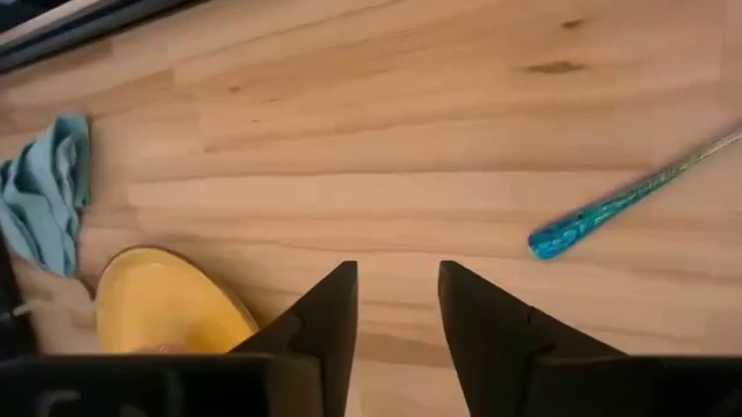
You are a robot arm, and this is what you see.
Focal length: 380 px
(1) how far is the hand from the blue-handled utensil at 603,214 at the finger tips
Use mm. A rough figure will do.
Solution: 136
